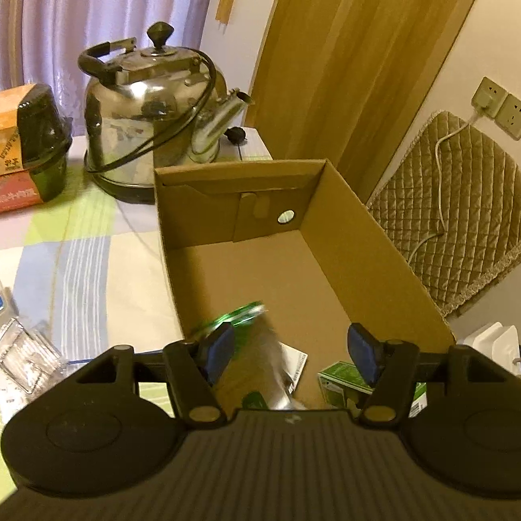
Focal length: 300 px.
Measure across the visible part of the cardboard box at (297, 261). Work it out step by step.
Actual size ~ 24.3 cm
Edge pixels: (178, 316), (378, 225)
Apparent size = sqrt((378 - 178)**2 + (316 - 225)**2) = 220 px
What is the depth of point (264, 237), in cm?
42.6
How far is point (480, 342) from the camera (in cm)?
15.7
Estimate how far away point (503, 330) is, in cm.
16.4
